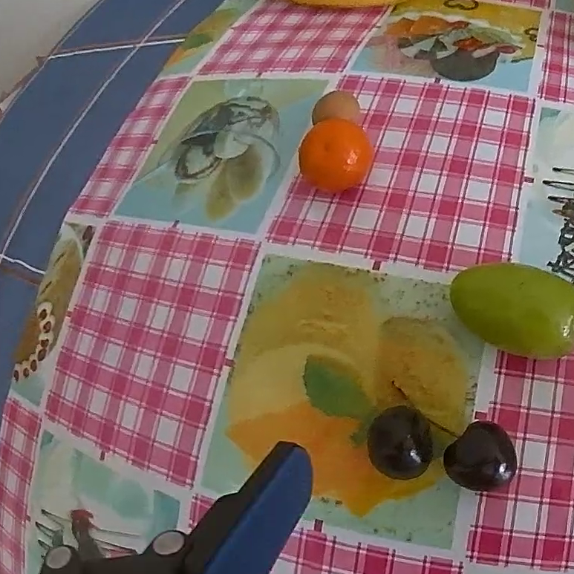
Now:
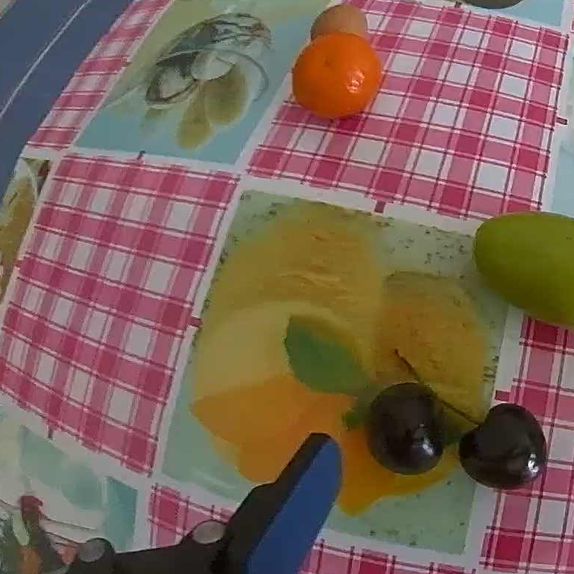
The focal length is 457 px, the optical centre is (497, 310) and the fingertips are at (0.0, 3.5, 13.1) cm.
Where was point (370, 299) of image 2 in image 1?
[371, 341]
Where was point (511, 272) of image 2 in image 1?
[480, 315]
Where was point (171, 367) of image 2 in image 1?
[210, 399]
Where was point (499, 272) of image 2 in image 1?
[471, 314]
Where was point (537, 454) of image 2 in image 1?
[507, 462]
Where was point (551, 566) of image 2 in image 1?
[527, 559]
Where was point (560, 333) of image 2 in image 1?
[529, 362]
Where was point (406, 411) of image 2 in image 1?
[397, 428]
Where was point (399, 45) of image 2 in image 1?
[388, 122]
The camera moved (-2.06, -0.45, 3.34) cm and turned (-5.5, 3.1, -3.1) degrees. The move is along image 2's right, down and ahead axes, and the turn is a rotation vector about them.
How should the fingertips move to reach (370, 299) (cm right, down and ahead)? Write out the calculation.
Match in image 1: (371, 341)
Lens distortion: small
Without the rotation = (371, 341) rotated by (5.5, -3.1, 3.1) degrees = (344, 290)
Shift in x = 344 - 370 = -26 px
Pixels from centre = 344 - 497 = -153 px
Depth = (focal length * move right - pixels from centre * move ahead) / shift = (457 * (-2.06) - (-153) * 3.34) / (-26) = (-941.42 - (-511.02)) / (-26) = -430.4 / (-26) = 16.6 cm
Right of the camera = (x - centre x) * depth / focal length = (370 - 497) * 16.6 / 457 = -4.6 cm
Down from the camera = (y - centre y) * depth / focal length = (299 - 310) * 16.6 / 457 = -0.4 cm
From the fingertips = (right, down, depth) - fingertips = (-4.6, -0.4, 16.6) - (0.0, 3.5, 13.1) = (-4.6, -3.9, 3.5) cm
Would the fingertips close on that exact spot? no
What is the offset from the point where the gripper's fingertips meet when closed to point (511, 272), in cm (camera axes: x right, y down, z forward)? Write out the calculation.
Match in image 1: (480, 315)
Lens distortion: small
Without the rotation = (480, 315) rotated by (5.5, -3.1, 3.1) degrees = (456, 269)
Shift in x = 456 - 511 = -55 px
Pixels from centre = 456 - 497 = -41 px
Depth = (focal length * move right - pixels from centre * move ahead) / shift = (457 * (-2.06) - (-41) * 3.34) / (-55) = (-941.42 - (-136.94)) / (-55) = -804.48 / (-55) = 14.6 cm
Right of the camera = (x - centre x) * depth / focal length = (511 - 497) * 14.6 / 457 = 0.4 cm
Down from the camera = (y - centre y) * depth / focal length = (272 - 310) * 14.6 / 457 = -1.2 cm
From the fingertips = (right, down, depth) - fingertips = (0.4, -1.2, 14.6) - (0.0, 3.5, 13.1) = (0.4, -4.7, 1.5) cm
Would the fingertips close on that exact spot? no
